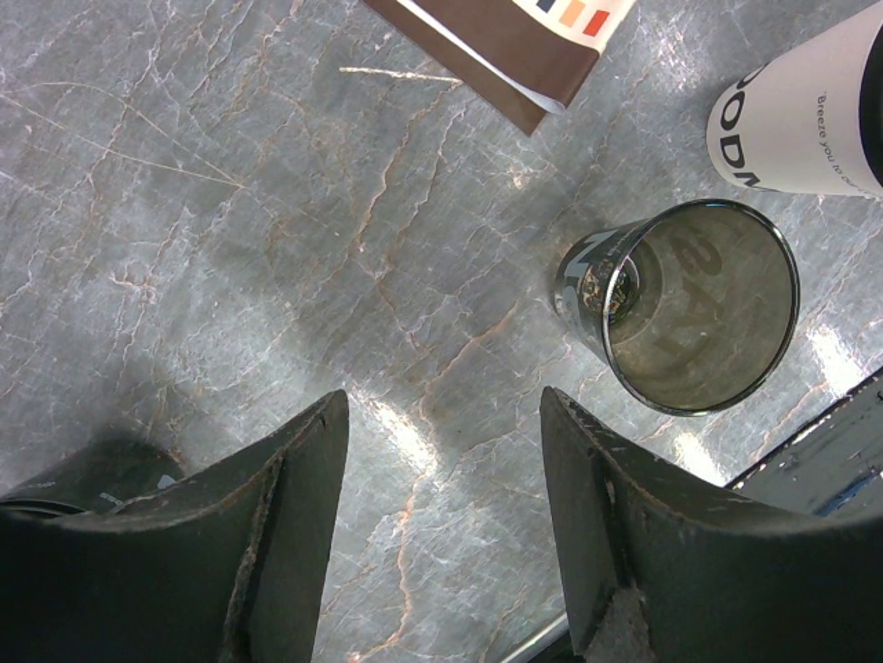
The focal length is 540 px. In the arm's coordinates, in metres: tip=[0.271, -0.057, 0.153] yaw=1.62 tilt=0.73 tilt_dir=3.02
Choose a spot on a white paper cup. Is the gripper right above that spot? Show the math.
White paper cup: pixel (795, 127)
Where the gripper would land: (408, 324)
Gap right in the picture ≈ 0.167 m
Gap up in the picture ≈ 0.092 m
Picture right, in the arm's axes = (cos(yaw), sin(yaw)) = (cos(1.62), sin(1.62)) = (-0.049, 0.999)
Picture up, in the arm's axes = (-sin(yaw), cos(yaw)) = (-0.999, -0.049)
Move = gap right * picture right + gap up * picture up = 0.167 * (-0.049, 0.999) + 0.092 * (-0.999, -0.049) = (-0.100, 0.162) m
Target = tip + move = (0.271, -0.057) + (-0.100, 0.162) = (0.171, 0.105) m
Distance to move = sqrt((-0.100)^2 + 0.162^2) = 0.190 m
Lined up (within 0.02 m)? 0.190 >= 0.02, so no
